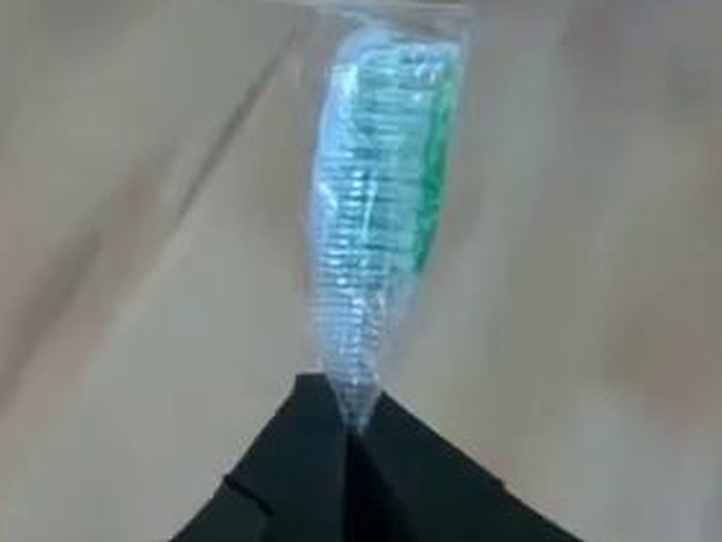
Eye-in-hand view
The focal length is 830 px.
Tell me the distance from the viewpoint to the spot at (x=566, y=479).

0.240 m.

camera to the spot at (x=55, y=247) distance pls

0.217 m.

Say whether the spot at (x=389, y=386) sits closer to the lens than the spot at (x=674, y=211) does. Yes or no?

Yes.

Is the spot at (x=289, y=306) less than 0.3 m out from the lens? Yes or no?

Yes.

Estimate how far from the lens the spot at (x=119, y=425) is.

0.202 m.

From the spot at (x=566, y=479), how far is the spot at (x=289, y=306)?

0.091 m.

